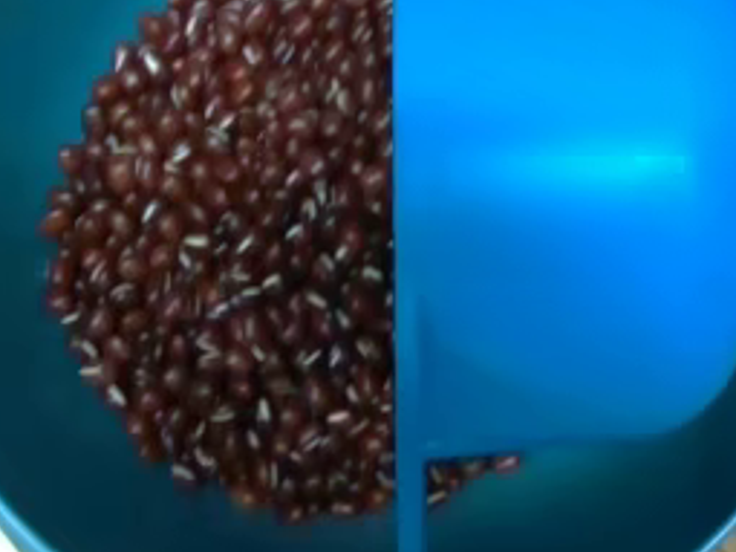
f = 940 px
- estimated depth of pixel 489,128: 10 centimeters
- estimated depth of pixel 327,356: 20 centimeters
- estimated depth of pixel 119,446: 19 centimeters
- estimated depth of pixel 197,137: 20 centimeters
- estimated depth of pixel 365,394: 20 centimeters
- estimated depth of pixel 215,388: 20 centimeters
